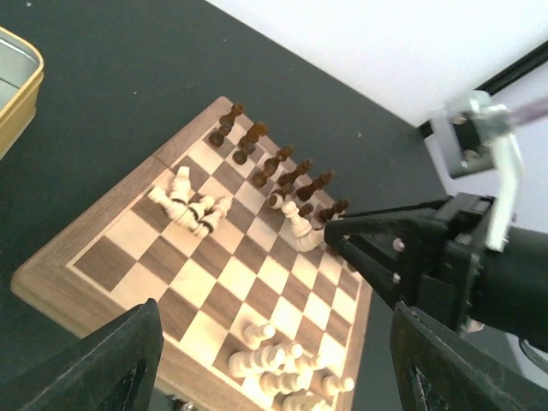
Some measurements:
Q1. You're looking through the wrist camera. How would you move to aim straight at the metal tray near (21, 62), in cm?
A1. 19.5 left, 6.2 up

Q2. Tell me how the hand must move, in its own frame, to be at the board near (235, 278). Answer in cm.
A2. 3.9 left, 11.4 down, 16.9 forward

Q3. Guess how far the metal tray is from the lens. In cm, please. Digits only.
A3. 25.0

